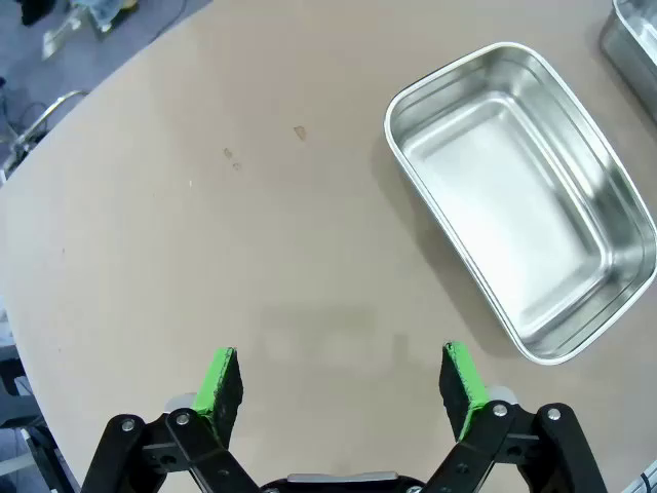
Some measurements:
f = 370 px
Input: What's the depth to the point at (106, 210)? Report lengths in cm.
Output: 28.9 cm
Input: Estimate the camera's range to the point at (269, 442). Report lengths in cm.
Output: 24.6 cm
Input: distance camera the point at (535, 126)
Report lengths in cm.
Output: 24.0 cm
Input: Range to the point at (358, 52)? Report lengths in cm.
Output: 26.8 cm
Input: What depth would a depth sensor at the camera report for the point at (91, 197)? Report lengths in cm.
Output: 29.4 cm
